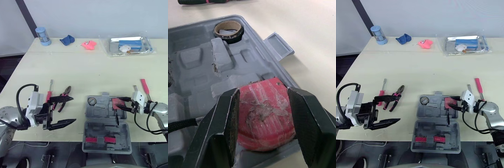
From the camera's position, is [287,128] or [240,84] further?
[240,84]

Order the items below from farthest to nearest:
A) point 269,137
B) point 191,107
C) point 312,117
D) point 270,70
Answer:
point 270,70
point 191,107
point 269,137
point 312,117

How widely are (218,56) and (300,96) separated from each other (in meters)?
0.103

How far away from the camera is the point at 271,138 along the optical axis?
9.2 cm

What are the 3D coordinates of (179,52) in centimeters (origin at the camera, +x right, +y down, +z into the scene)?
(-9.1, -4.0, 17.1)

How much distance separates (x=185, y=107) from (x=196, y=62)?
59mm

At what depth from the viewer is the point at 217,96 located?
126 mm

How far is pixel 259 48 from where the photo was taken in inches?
6.61

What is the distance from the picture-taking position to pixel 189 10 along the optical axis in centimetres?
25.7

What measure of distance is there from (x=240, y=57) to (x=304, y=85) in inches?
3.10

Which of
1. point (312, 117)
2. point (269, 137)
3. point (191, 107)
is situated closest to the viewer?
point (312, 117)

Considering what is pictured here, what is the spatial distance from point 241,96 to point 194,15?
20.9 centimetres

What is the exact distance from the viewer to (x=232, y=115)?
0.262ft

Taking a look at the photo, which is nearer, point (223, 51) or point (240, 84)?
point (240, 84)

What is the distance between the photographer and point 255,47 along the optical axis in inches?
6.79

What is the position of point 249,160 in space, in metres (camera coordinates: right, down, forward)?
(-0.002, 0.051, 0.090)

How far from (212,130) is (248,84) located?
0.248ft

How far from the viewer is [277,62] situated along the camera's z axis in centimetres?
14.8

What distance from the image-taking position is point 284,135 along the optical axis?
9.3 centimetres

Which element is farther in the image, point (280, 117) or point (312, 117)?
point (280, 117)

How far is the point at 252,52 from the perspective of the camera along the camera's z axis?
0.554 ft

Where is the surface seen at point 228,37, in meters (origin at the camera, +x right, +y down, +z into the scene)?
(-0.031, -0.061, 0.178)

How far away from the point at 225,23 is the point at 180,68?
3.78 inches
